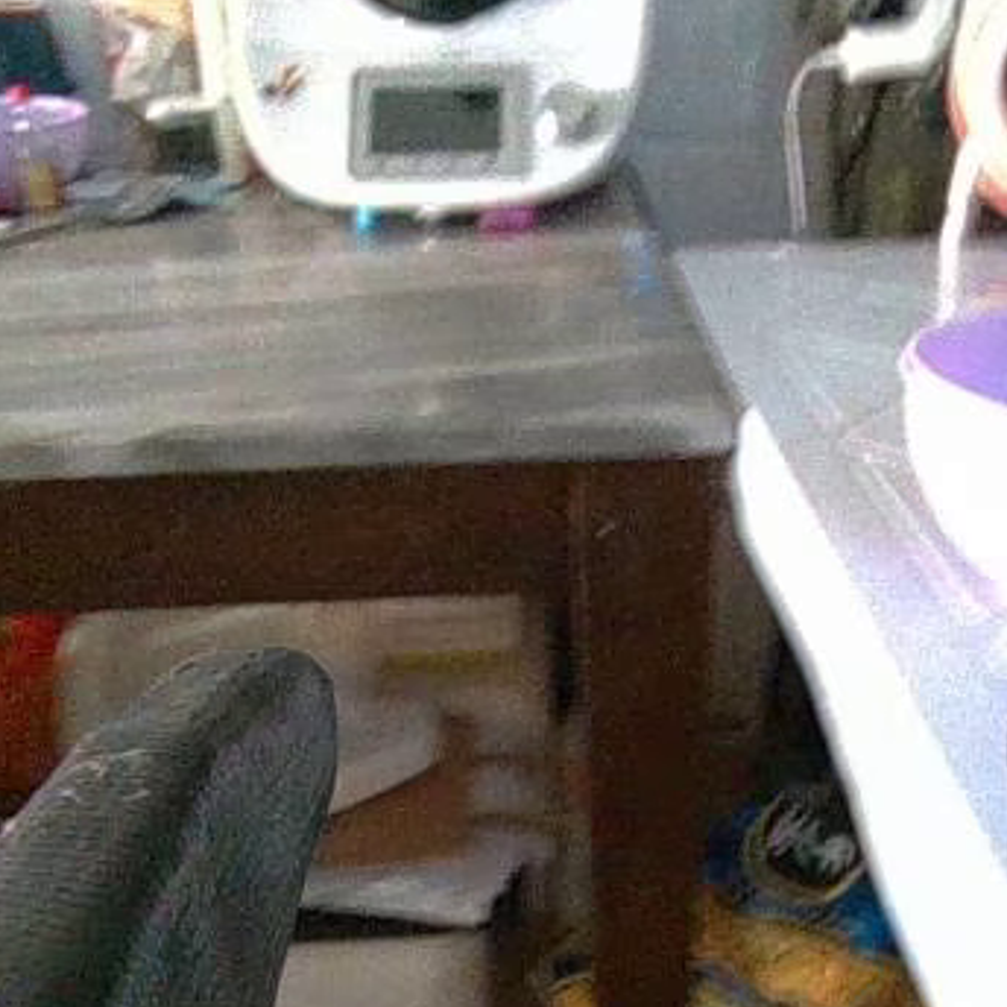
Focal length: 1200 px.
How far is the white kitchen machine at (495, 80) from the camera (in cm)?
81.1
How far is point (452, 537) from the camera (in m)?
0.532
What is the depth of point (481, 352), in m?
0.554
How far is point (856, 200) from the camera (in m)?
0.999
